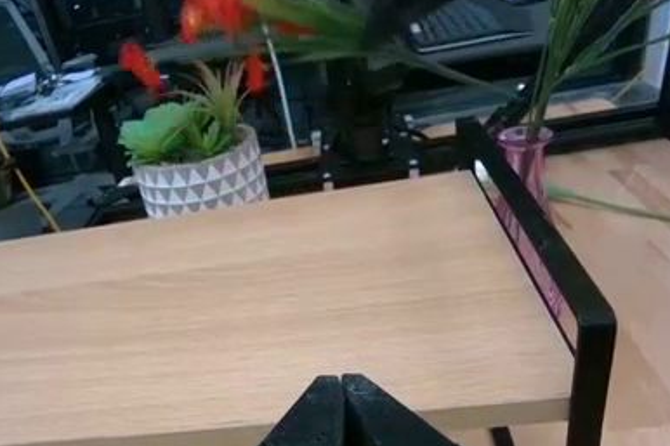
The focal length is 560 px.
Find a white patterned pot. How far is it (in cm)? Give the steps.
Position in the image: (223, 181)
Opposite edges: (142, 199), (260, 160)
Apparent size = sqrt((260 - 142)**2 + (199 - 160)**2) = 124 px
True size ~ 12.8 cm
Depth = focal length * true size / apparent size = 560 * 12.8 / 124 = 57.8 cm
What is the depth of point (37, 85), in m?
2.128
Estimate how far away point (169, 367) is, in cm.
24.3
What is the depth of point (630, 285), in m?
0.460
